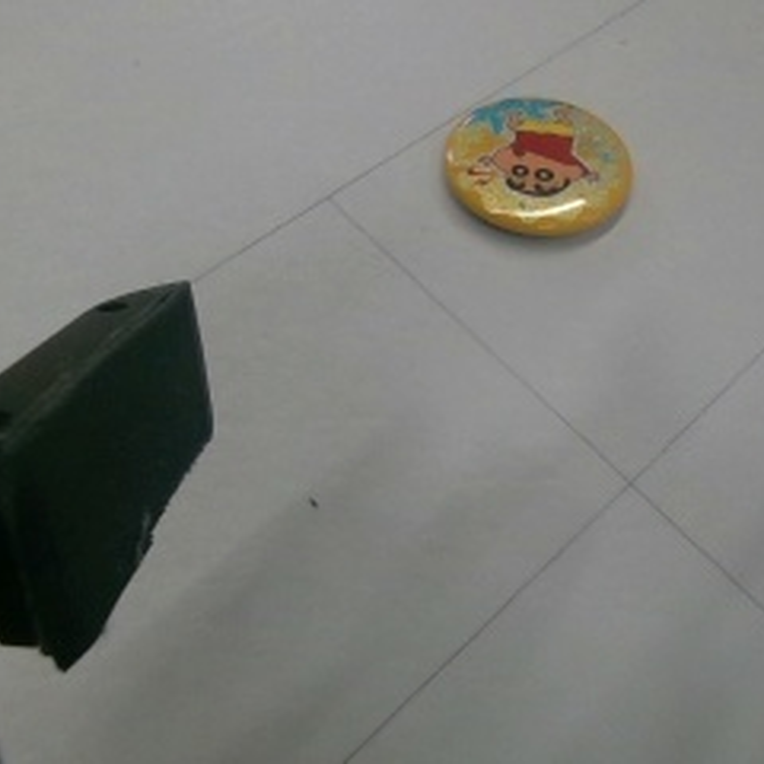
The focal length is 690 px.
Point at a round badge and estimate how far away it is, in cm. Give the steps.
Pixel: (536, 154)
Edges: (447, 167), (631, 167)
Apparent size = 631 - 447 = 184 px
Physical size ≈ 4.3 cm
Depth = focal length * physical size / apparent size = 690 * 4.3 / 184 = 16.1 cm
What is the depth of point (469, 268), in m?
0.152
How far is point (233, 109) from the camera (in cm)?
17.3
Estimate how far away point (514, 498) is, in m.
0.129
